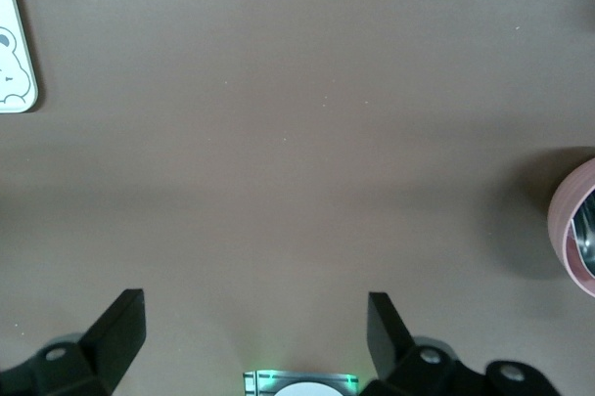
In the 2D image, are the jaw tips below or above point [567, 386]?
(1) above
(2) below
(1)
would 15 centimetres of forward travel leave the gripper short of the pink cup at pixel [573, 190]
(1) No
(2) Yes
(2)
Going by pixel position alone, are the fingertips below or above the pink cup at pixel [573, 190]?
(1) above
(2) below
(2)
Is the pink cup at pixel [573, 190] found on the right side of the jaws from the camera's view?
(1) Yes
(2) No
(1)
